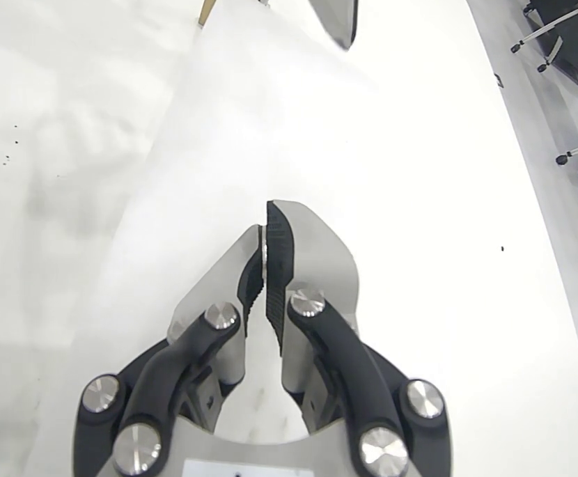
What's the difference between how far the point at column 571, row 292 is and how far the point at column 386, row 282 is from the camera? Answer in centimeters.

162.4 cm

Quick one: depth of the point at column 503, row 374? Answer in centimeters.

26.4 cm

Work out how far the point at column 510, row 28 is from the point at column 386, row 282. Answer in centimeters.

372.1 cm

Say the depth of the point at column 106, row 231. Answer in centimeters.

15.8 cm

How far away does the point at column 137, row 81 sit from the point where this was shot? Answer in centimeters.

19.4 cm

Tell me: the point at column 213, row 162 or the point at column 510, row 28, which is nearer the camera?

the point at column 213, row 162

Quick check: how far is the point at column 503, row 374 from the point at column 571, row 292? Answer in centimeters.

208.7 cm

